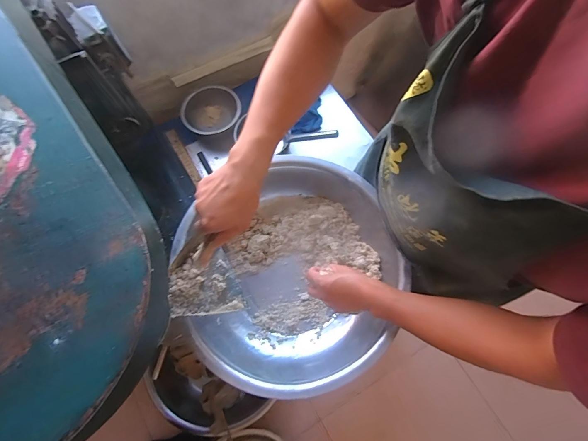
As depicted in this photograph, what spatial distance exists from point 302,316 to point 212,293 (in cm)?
22.6

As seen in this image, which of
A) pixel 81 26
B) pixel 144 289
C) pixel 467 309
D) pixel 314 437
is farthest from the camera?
pixel 314 437

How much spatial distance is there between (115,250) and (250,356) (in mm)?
418

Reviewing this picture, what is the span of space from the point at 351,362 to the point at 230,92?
0.843 metres

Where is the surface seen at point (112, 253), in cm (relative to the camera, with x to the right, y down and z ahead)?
(-16.2, 2.9, 28.5)

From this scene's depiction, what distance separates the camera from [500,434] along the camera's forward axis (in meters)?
1.421

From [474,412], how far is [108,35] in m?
1.902

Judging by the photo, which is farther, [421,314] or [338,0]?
[421,314]

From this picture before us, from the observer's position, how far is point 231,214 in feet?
1.384

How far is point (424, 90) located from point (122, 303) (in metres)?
0.327

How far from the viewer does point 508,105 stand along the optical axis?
23.7cm

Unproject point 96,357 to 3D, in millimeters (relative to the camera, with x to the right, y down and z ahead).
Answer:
(-158, 110, 255)

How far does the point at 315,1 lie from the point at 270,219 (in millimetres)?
449

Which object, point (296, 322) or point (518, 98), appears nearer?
point (518, 98)

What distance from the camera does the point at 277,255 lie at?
727 millimetres

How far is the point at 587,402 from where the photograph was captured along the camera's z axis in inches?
11.43

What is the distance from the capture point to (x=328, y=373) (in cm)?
56.5

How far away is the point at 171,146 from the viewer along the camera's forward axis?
1.005 m

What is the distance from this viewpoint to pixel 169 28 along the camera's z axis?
865 mm

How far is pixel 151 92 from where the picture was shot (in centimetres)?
98.1

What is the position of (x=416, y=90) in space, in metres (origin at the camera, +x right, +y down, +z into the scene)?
(0.114, -0.121, 0.295)

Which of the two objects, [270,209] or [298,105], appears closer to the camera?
[298,105]

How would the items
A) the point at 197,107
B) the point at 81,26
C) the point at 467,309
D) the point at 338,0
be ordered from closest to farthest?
the point at 338,0 < the point at 467,309 < the point at 81,26 < the point at 197,107
